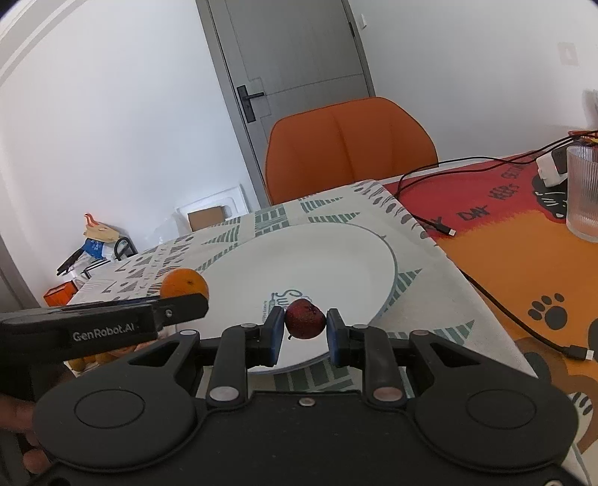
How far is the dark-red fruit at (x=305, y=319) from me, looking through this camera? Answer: About 12.4 centimetres.
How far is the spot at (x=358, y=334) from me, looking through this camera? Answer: About 9.7 centimetres.
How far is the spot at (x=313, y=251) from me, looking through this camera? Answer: About 30.7 centimetres.
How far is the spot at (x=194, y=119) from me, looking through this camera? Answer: About 146.3 centimetres.
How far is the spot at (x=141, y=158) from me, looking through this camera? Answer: About 151.0 centimetres.
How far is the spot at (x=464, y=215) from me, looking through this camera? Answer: About 33.3 centimetres.
